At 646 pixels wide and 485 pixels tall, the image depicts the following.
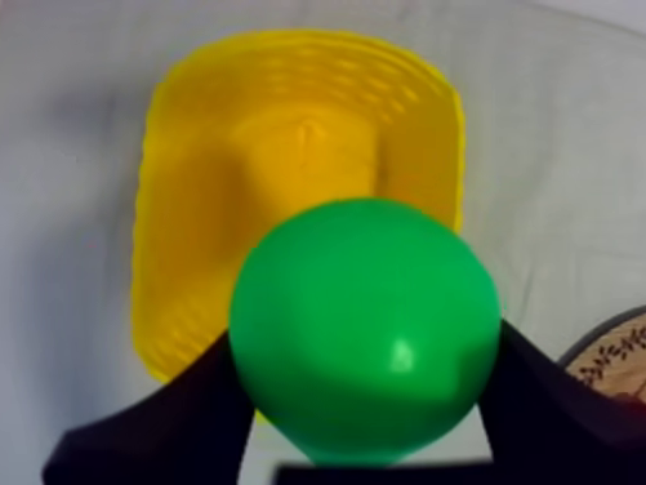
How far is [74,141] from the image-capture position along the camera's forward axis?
1.295 feet

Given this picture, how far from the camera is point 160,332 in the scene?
0.287 metres

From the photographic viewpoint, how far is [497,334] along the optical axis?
4.58 inches

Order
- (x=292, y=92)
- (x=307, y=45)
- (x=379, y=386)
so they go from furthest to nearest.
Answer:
(x=292, y=92)
(x=307, y=45)
(x=379, y=386)

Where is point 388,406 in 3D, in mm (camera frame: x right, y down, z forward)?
(14, 36, 103)

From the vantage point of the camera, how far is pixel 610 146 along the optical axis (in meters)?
0.396

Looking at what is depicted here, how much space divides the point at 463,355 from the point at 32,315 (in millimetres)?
412

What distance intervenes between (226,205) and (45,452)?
0.298 metres

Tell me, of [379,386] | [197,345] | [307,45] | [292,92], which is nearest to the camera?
[379,386]

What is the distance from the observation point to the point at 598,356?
0.378m

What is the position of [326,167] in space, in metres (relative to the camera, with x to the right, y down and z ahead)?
(0.003, -0.059, 0.386)

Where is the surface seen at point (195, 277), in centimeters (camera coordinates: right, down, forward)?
(-9.3, 2.6, 35.4)

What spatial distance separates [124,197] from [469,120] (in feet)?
0.979

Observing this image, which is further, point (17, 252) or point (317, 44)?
point (17, 252)

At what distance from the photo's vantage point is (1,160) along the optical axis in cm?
39.5

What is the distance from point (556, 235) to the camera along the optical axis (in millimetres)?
396

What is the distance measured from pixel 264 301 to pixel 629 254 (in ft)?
1.329

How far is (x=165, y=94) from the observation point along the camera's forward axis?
0.276 m

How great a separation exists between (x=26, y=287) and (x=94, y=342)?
85 millimetres

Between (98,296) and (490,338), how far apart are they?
1.192 feet

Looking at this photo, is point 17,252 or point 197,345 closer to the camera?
point 197,345

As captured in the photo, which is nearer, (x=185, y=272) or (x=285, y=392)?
(x=285, y=392)

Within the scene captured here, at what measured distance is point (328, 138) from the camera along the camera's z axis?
38.3 centimetres
